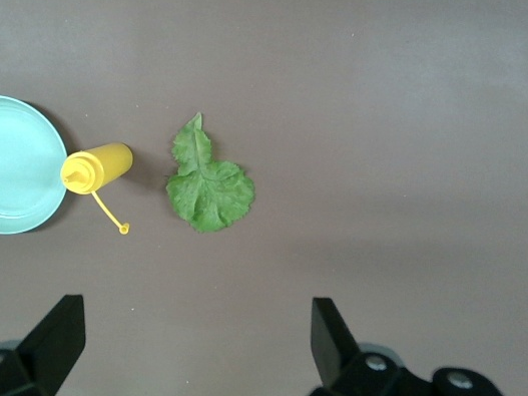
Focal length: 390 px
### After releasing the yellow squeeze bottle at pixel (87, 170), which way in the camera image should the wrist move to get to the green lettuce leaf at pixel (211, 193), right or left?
right

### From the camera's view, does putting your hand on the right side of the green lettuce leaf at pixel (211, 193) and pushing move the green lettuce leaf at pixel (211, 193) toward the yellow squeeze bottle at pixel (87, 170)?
yes

